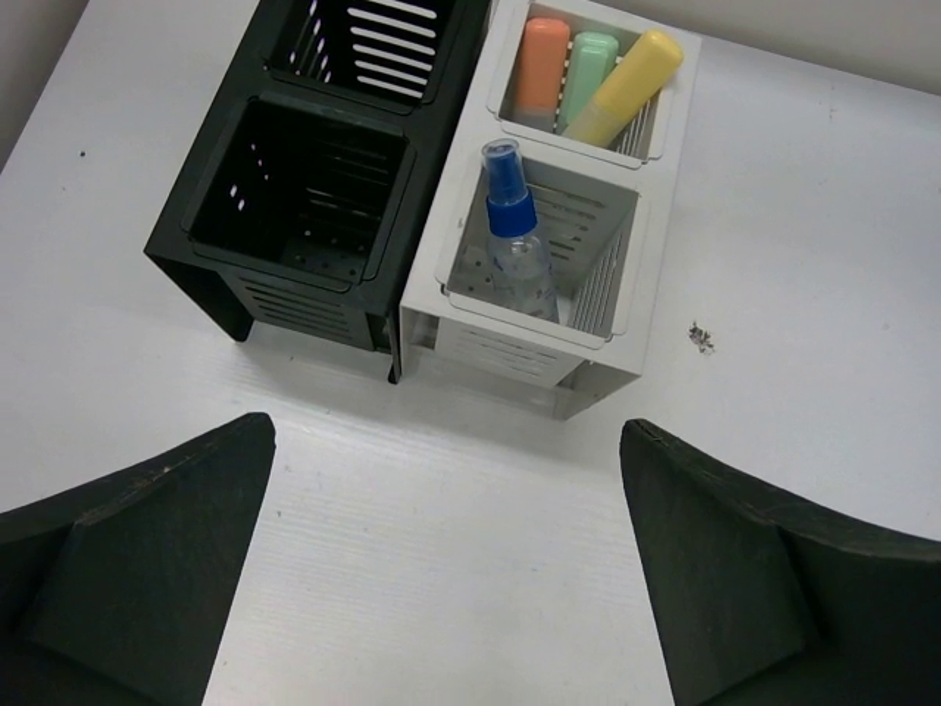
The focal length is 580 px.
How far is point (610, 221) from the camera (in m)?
0.292
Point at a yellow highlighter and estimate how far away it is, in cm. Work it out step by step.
Position in the image: (655, 58)
Endpoints: (606, 78), (642, 106)
Apparent span = sqrt((642 - 606)**2 + (106 - 78)**2) = 46 px
Physical span ~ 2.2 cm
Distance from the camera = focal length * physical span / apparent span = 580 * 2.2 / 46 = 27.7 cm
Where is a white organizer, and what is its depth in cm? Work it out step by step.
Position in the image: (603, 199)
Endpoints: (443, 172), (665, 235)
Apparent span = sqrt((665 - 443)**2 + (235 - 172)**2) = 231 px
Physical span ~ 10.4 cm
Distance from the camera = focal length * physical span / apparent span = 580 * 10.4 / 231 = 26.1 cm
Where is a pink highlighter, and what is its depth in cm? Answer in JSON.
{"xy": [544, 47], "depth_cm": 28.9}
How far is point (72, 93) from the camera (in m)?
0.399
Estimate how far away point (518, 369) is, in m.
0.325
